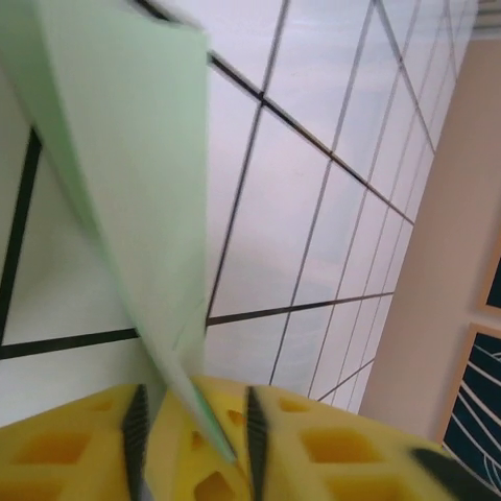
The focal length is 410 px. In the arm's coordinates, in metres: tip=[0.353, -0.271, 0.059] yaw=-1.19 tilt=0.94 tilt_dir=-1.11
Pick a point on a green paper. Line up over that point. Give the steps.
Green paper: pixel (110, 80)
Spot straight below the gripper: (61, 332)
Offset right in the image ~ 0.024 m
Offset up in the image ~ 0.068 m
Image right, in the arm's axes = (cos(yaw), sin(yaw)) = (cos(-1.19), sin(-1.19)) = (0.372, -0.928)
Image up, in the arm's axes = (-sin(yaw), cos(yaw)) = (0.928, 0.372)
Move = offset right * image right + offset up * image up = 0.024 * (0.372, -0.928) + 0.068 * (0.928, 0.372) = (0.072, 0.003) m
Target = tip + move = (0.353, -0.271) + (0.072, 0.003) = (0.425, -0.268) m
Length of the move = sqrt(0.072**2 + 0.003**2) = 0.072 m
Lined up before the move (within 0.02 m)? 0.072 >= 0.02, so no
